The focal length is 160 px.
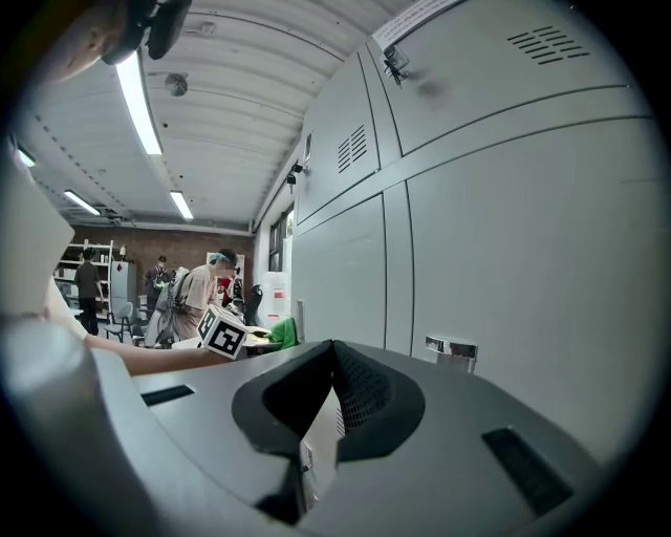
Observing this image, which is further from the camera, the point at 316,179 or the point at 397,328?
the point at 316,179

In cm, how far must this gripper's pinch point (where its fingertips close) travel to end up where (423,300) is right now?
9.0

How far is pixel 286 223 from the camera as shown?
118.01 inches

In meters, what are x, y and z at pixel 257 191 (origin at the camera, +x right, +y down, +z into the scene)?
(-1.466, -1.425, 2.665)

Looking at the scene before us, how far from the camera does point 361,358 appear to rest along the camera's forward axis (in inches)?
3.27

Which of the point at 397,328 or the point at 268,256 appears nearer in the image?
the point at 397,328

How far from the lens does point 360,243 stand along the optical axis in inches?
7.78

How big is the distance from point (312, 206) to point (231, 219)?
4612 mm

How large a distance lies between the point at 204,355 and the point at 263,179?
9.276ft

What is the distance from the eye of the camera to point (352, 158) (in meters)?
0.21

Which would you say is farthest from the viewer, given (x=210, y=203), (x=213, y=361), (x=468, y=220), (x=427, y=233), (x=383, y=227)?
(x=210, y=203)

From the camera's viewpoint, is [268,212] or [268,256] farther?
[268,256]

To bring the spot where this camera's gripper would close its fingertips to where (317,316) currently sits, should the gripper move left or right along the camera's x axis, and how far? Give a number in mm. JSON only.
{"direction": "left", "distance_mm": 25}

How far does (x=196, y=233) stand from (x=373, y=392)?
488.4 cm

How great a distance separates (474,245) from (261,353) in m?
0.39

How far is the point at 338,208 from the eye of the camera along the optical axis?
0.24 m

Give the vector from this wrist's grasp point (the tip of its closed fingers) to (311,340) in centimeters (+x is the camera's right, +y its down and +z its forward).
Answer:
(-3.8, 9.3, 18.8)

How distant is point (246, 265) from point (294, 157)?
3.07 metres

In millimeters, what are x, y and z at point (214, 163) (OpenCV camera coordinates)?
(-1750, -1505, 1727)

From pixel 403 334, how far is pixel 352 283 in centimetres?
9.0

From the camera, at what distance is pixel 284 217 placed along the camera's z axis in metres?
3.10

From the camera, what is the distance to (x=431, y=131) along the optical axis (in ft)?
0.38

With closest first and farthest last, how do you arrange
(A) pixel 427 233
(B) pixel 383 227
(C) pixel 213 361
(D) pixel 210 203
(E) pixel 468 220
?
(E) pixel 468 220
(A) pixel 427 233
(B) pixel 383 227
(C) pixel 213 361
(D) pixel 210 203

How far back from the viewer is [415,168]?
5.25 inches

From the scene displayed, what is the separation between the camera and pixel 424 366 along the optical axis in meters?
0.07

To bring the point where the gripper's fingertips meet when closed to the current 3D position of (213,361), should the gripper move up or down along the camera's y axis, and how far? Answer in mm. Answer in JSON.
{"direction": "down", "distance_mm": 128}

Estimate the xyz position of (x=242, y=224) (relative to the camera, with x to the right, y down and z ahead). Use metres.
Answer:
(-2.536, -1.146, 3.935)
